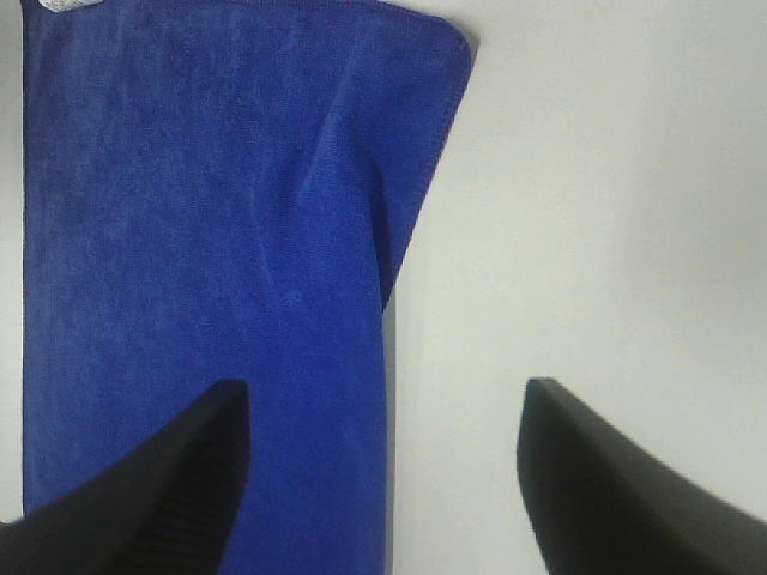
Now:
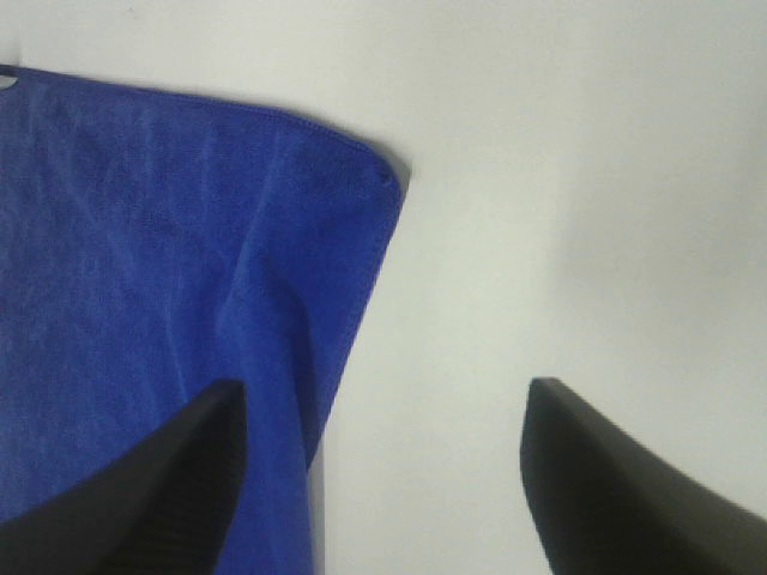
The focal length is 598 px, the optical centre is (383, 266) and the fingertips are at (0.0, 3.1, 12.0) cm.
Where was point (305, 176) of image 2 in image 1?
[385, 50]
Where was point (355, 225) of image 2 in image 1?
[429, 92]
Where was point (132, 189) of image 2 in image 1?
[219, 84]
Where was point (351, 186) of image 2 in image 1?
[427, 57]
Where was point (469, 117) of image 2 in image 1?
out of view
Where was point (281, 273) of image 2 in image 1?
[360, 140]
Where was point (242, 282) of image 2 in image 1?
[328, 147]
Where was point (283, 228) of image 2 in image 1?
[368, 94]
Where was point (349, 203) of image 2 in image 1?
[425, 70]
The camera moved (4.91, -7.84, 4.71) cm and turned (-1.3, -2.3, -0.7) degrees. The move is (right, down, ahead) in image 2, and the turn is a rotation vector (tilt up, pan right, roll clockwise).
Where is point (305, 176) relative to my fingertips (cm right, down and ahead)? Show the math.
Match in image 1: (385, 50)
Lens distortion: small
Corrected for the turn = (385, 50) rotated by (1.3, 2.3, 0.7) degrees = (412, 34)
Shift in y = 34 - 176 = -142 px
Pixels from centre = 34 - 266 = -232 px
Depth = (focal length · move down - pixels from centre · move ahead) / shift = (598 · (-7.84) - (-232) · 4.71) / (-142) = (-4688.32 - (-1092.72)) / (-142) = -3595.6 / (-142) = 25.3 cm
Right of the camera = (x - centre x) · depth / focal length = (305 - 383) · 25.3 / 598 = -3.3 cm
Down from the camera = (y - centre y) · depth / focal length = (176 - 266) · 25.3 / 598 = -3.8 cm
Offset = (right, down, depth) - fingertips = (-3.3, -3.8, 25.3) - (0.0, 3.1, 12.0) = (-3.3, -6.9, 13.3) cm
Between the fingers? no
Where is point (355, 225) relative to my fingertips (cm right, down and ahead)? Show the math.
Match in image 1: (429, 92)
Lens distortion: small
Corrected for the turn = (429, 92) rotated by (1.3, 2.3, 0.7) degrees = (456, 77)
Shift in y = 77 - 225 = -148 px
Pixels from centre = 77 - 266 = -189 px
Depth = (focal length · move down - pixels from centre · move ahead) / shift = (598 · (-7.84) - (-189) · 4.71) / (-148) = (-4688.32 - (-890.19)) / (-148) = -3798.13 / (-148) = 25.7 cm
Right of the camera = (x - centre x) · depth / focal length = (355 - 383) · 25.7 / 598 = -1.2 cm
Down from the camera = (y - centre y) · depth / focal length = (225 - 266) · 25.7 / 598 = -1.8 cm
Offset = (right, down, depth) - fingertips = (-1.2, -1.8, 25.7) - (0.0, 3.1, 12.0) = (-1.2, -4.9, 13.7) cm
Between the fingers? no
